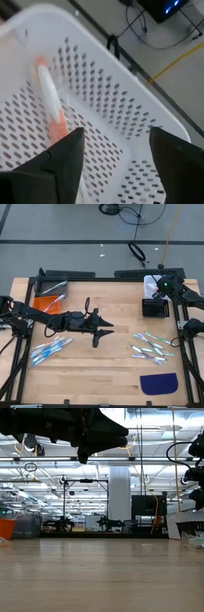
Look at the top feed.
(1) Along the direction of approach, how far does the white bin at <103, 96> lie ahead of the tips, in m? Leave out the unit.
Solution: 0.092
